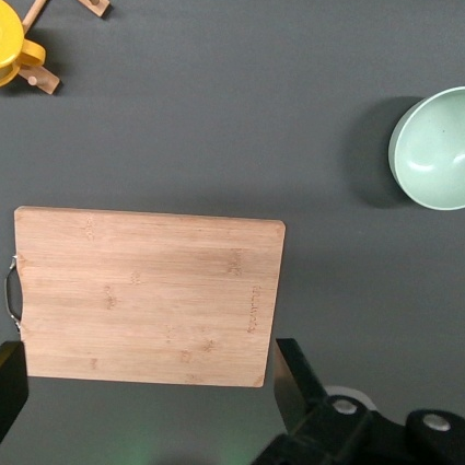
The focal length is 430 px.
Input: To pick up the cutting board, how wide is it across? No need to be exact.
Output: 33 cm
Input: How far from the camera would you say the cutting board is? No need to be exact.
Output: 55 cm
